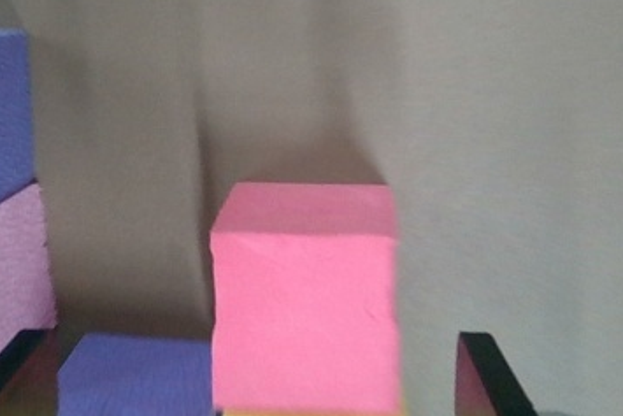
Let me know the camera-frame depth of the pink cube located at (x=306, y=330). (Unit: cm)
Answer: ~20.5 centimeters.
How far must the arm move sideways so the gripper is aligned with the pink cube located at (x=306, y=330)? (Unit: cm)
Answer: Right by 1.3 centimeters.
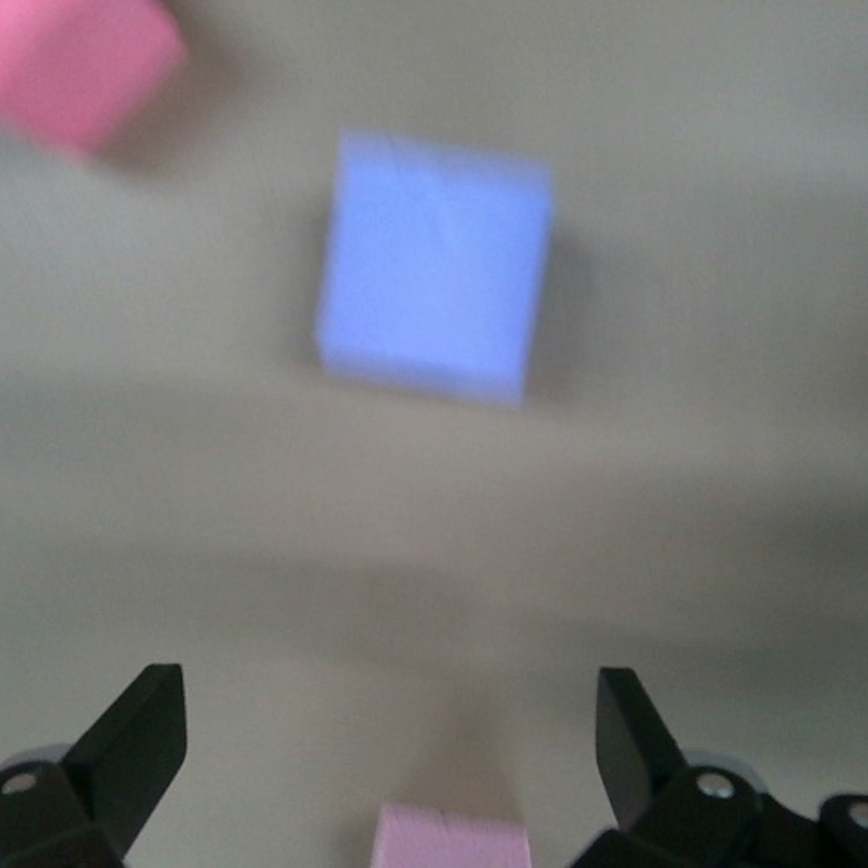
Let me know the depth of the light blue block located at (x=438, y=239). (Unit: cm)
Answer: ~19.4 centimeters.
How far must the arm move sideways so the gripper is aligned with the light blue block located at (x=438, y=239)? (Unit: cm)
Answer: Right by 1.1 centimeters.
